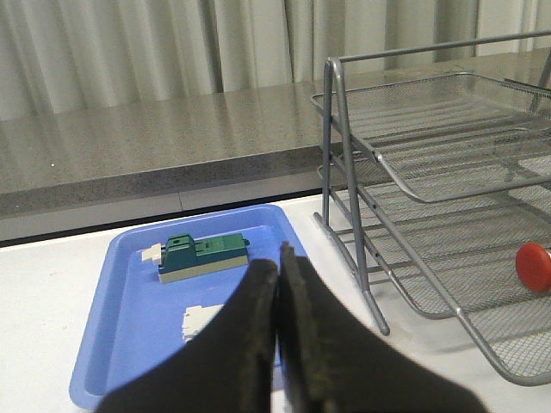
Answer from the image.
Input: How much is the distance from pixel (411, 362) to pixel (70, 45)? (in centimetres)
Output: 130.5
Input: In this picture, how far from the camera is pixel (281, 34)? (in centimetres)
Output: 122.1
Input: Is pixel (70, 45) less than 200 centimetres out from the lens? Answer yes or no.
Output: yes
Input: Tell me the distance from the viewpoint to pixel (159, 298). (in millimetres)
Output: 536
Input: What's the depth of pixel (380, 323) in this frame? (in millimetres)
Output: 447
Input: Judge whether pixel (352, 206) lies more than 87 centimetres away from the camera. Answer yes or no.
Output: no
